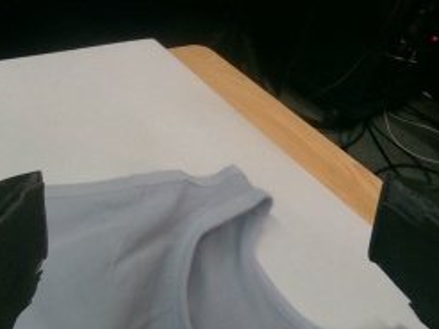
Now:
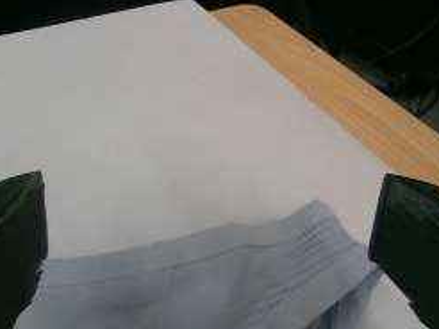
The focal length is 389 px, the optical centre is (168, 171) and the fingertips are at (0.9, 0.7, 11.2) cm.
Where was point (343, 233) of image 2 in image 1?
[247, 181]
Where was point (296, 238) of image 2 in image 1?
[218, 182]
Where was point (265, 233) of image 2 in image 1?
[199, 180]
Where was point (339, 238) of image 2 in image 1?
[244, 183]
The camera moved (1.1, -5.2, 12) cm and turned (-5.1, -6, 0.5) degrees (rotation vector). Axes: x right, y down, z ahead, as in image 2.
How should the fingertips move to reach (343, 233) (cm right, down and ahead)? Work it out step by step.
Same point in image 1: (247, 181)
Lens distortion: small
With the camera's turn undone = (247, 181) rotated by (5.1, 6, -0.5) degrees = (291, 145)
Shift in y = 145 - 233 = -88 px
Pixels from centre = 145 - 171 = -26 px
Depth = (focal length * move down - pixels from centre * move ahead) / shift = (389 * (-5.2) - (-26) * 12) / (-88) = (-2022.8 - (-312)) / (-88) = -1710.8 / (-88) = 19.4 cm
Right of the camera = (x - centre x) * depth / focal length = (343 - 168) * 19.4 / 389 = 8.7 cm
Down from the camera = (y - centre y) * depth / focal length = (233 - 171) * 19.4 / 389 = 3.1 cm
Offset = (right, down, depth) - fingertips = (8.7, 3.1, 19.4) - (0.9, 0.7, 11.2) = (7.8, 2.4, 8.2) cm
Between the fingers? no
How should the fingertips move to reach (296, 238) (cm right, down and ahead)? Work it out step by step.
Same point in image 1: (218, 182)
Lens distortion: small
With the camera's turn undone = (218, 182) rotated by (5.1, 6, -0.5) degrees = (260, 147)
Shift in y = 147 - 238 = -91 px
Pixels from centre = 147 - 171 = -24 px
Depth = (focal length * move down - pixels from centre * move ahead) / shift = (389 * (-5.2) - (-24) * 12) / (-91) = (-2022.8 - (-288)) / (-91) = -1734.8 / (-91) = 19.1 cm
Right of the camera = (x - centre x) * depth / focal length = (296 - 168) * 19.1 / 389 = 6.3 cm
Down from the camera = (y - centre y) * depth / focal length = (238 - 171) * 19.1 / 389 = 3.3 cm
Offset = (right, down, depth) - fingertips = (6.3, 3.3, 19.1) - (0.9, 0.7, 11.2) = (5.4, 2.6, 7.9) cm
Between the fingers? no
